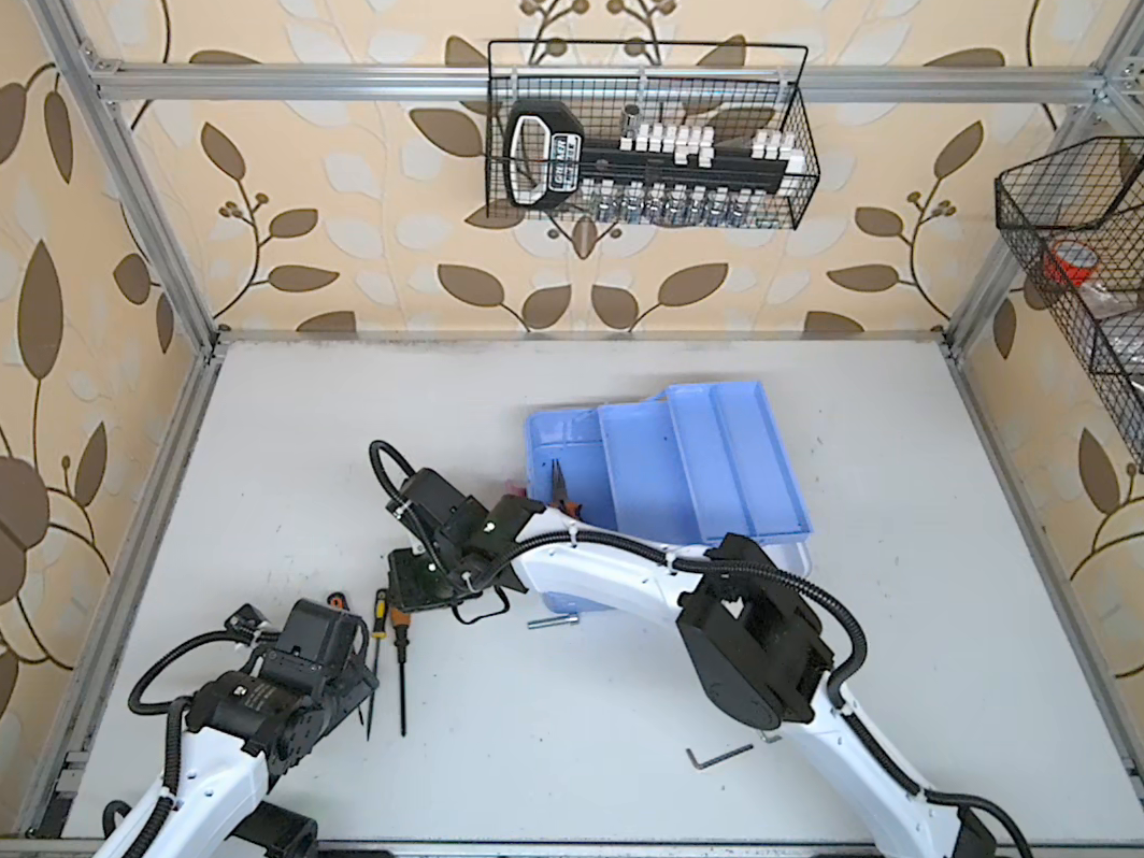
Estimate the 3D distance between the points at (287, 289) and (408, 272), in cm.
18.9
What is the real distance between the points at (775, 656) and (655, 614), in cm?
9.4
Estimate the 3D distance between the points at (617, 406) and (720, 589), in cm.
44.3
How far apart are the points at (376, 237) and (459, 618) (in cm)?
56.9
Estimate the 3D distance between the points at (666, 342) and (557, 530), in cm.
60.6
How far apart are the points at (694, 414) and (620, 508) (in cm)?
15.8
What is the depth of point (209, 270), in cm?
118.1
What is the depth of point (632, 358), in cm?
127.1
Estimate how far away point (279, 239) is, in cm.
112.6
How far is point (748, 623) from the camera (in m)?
0.620
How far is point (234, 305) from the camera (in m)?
1.234
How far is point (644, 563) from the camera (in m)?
0.622
